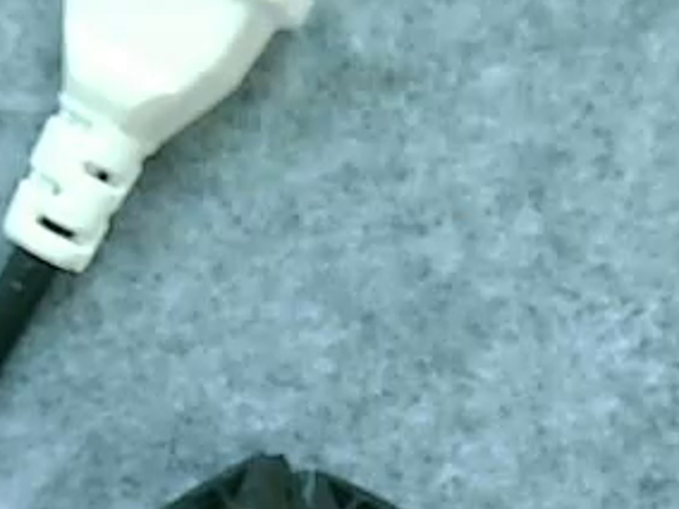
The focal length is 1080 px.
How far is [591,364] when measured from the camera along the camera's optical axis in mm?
120

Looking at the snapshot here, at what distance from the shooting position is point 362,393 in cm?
12.0

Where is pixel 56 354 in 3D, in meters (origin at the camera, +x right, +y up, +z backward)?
(-0.031, -0.011, -0.121)

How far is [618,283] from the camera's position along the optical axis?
120 mm

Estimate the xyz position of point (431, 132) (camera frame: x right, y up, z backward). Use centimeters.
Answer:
(1.0, 1.4, -12.2)

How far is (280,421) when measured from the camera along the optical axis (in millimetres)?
120

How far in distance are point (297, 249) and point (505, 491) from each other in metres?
0.04

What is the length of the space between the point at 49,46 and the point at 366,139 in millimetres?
37

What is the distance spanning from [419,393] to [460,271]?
0.01 m

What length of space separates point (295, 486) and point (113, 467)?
21 mm

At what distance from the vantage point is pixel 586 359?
120mm

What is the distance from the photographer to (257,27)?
0.11 meters

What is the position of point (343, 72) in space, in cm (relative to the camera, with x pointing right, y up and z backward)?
(0.0, 2.0, -12.2)

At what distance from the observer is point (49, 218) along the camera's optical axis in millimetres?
116

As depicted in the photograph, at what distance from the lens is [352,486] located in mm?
115

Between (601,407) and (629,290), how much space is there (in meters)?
0.01

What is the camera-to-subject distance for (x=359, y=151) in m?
0.12
